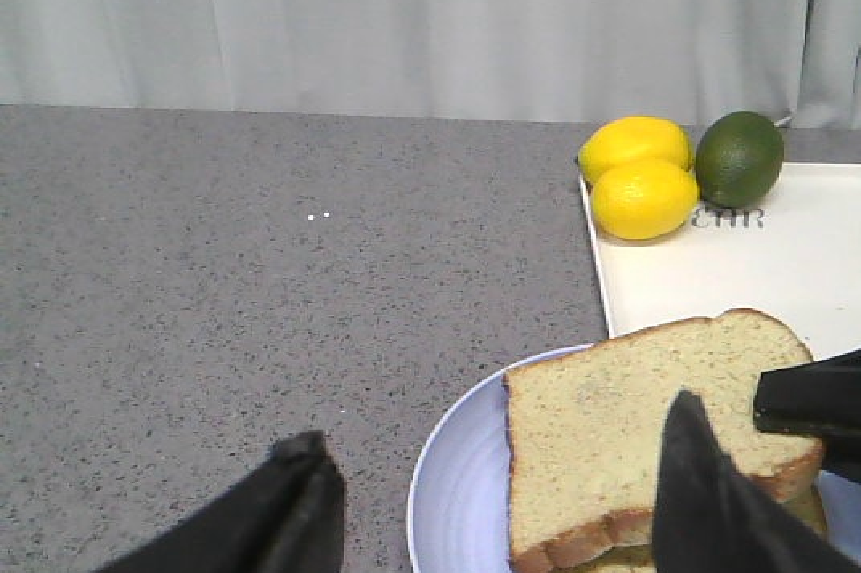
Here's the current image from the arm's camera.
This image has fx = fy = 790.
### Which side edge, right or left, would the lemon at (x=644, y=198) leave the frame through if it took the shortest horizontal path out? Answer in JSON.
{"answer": "right"}

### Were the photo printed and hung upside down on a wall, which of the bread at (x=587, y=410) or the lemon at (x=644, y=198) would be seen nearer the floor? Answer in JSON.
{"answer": "the lemon"}

